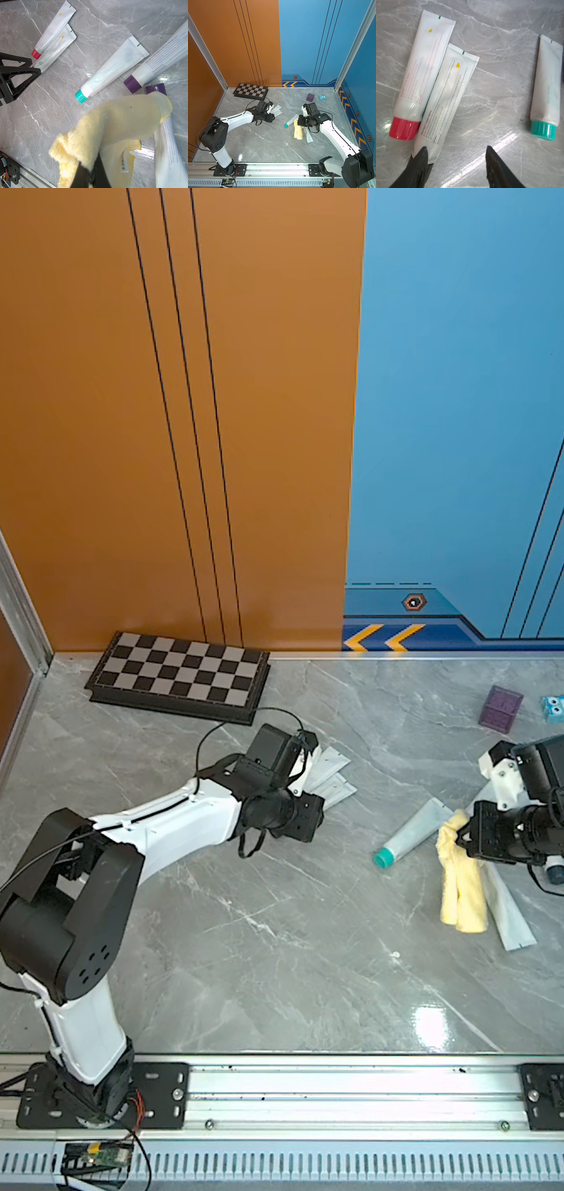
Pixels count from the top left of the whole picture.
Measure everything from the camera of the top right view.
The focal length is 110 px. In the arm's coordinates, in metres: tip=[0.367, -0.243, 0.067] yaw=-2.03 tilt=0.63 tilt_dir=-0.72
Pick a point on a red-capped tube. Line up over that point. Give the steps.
Red-capped tube: at (424, 68)
Spot straight below the gripper: (451, 136)
Offset right in the image: about -0.037 m
Offset up in the image: about 0.084 m
Image right, in the arm's axes = (cos(yaw), sin(yaw)) = (cos(-2.03), sin(-2.03)) = (-0.443, -0.896)
Image up, in the arm's axes = (-sin(yaw), cos(yaw)) = (0.896, -0.443)
Move = offset right * image right + offset up * image up = -0.037 * (-0.443, -0.896) + 0.084 * (0.896, -0.443) = (0.092, -0.004) m
Goal = tip + move = (0.367, -0.243) + (0.092, -0.004) = (0.459, -0.247) m
Length of the move = sqrt(0.092^2 + (-0.004)^2) = 0.092 m
Lined up to begin with (within 0.02 m)? 0.092 >= 0.02, so no
